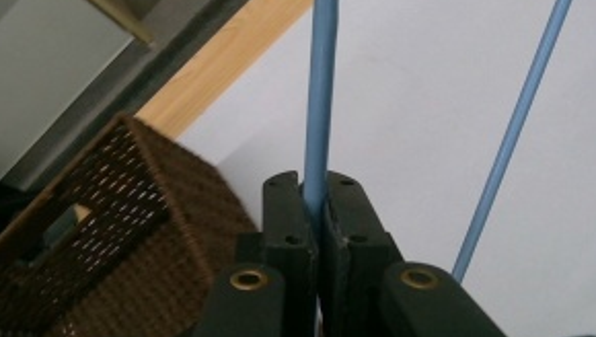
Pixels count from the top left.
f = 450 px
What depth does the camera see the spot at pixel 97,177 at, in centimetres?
34.6 cm
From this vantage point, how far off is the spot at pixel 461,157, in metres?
0.328 m
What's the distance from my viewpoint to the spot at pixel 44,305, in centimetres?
41.1 cm
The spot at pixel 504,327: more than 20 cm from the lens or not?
yes
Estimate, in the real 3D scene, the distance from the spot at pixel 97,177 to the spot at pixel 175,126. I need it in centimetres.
15.0 cm
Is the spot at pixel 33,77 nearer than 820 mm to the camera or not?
no
